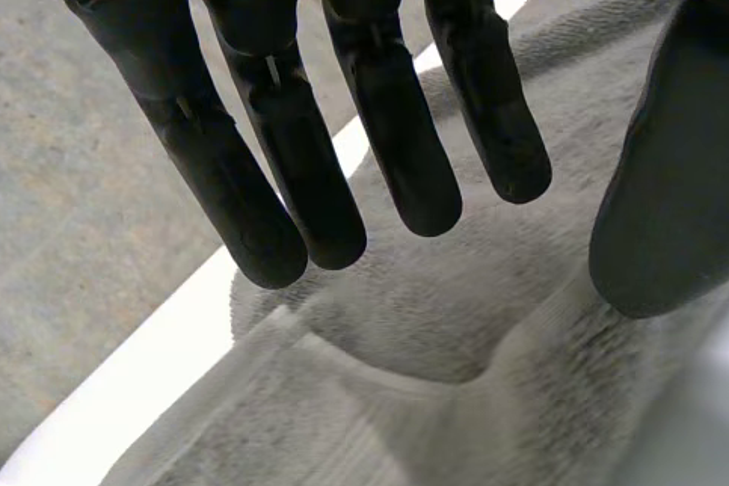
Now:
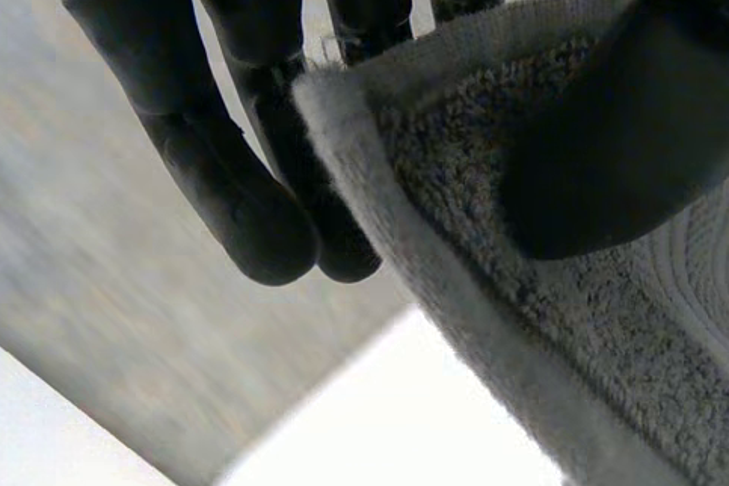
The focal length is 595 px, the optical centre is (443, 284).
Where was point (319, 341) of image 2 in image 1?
[117, 281]
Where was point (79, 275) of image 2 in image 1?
out of view
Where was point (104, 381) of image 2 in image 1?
out of view
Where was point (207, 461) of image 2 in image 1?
out of view
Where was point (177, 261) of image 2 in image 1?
out of view
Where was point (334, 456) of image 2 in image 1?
[113, 404]
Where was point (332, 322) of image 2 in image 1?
[130, 257]
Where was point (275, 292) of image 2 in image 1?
[50, 225]
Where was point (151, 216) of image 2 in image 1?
out of view
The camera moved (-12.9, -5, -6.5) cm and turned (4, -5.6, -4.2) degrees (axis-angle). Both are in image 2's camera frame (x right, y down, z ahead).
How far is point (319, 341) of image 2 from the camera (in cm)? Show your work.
Same point in image 1: (117, 281)
Lens distortion: small
Corrected for the turn = (117, 281) rotated by (-4, 5.6, 4.2) degrees = (188, 301)
Parallax in x = 188 - 319 = -131 px
Pixels from centre = 188 - 443 = -255 px
Depth = (focal length * move right - pixels from centre * move ahead) / parallax = (595 * (-12.9) - (-255) * (-6.5)) / (-131) = (-7675.5 - 1657.5) / (-131) = -9333 / (-131) = 71.2 cm
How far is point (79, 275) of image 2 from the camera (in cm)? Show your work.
Same point in image 1: out of view, so can't triangulate
Depth ≈ 60.1 cm
